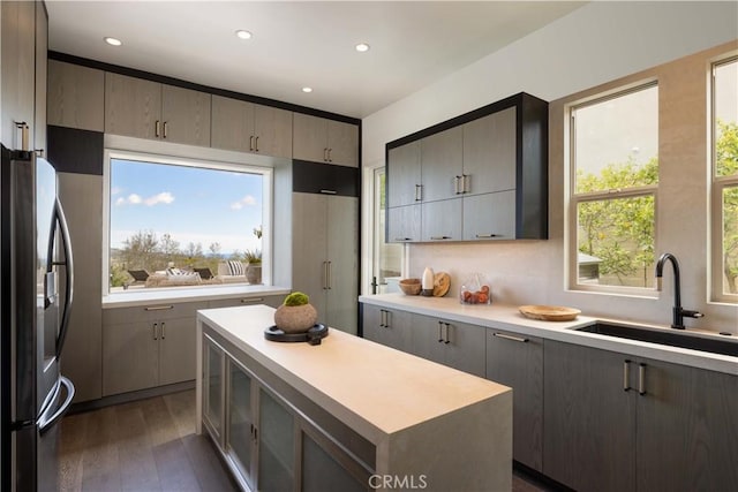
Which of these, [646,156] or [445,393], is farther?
[646,156]

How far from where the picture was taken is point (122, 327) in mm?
3182

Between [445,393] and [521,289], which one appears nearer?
[445,393]

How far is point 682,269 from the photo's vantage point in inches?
79.5

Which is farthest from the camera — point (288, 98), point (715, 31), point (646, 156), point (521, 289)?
point (288, 98)

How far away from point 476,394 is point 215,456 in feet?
6.55

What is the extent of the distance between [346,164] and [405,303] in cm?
213

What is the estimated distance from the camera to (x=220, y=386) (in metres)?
2.21

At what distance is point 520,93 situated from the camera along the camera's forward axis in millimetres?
2514

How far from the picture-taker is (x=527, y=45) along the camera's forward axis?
2.78 m

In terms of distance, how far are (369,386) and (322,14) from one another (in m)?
2.41

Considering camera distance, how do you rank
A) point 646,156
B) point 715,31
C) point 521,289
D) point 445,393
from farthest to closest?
point 521,289 > point 646,156 > point 715,31 > point 445,393

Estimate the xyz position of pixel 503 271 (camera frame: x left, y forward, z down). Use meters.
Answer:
(-1.05, 2.96, 0.20)

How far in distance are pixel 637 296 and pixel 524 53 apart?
1.87 metres

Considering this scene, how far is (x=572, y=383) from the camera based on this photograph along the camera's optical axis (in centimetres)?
190

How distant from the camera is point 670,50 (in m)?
2.07

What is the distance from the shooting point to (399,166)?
11.7ft

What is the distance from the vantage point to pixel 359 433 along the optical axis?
1022mm

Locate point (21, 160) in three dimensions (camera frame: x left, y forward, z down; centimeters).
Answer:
(124, 134, -30)

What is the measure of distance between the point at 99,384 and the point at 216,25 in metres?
2.92

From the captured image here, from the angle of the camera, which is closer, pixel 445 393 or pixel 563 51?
pixel 445 393

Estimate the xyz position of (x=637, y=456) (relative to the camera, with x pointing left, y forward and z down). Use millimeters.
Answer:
(-1198, 1687, 943)

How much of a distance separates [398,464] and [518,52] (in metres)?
2.96
